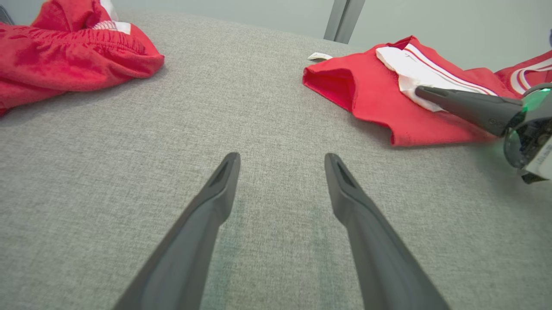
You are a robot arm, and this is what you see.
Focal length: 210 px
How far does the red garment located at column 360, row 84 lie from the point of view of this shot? 0.214 meters
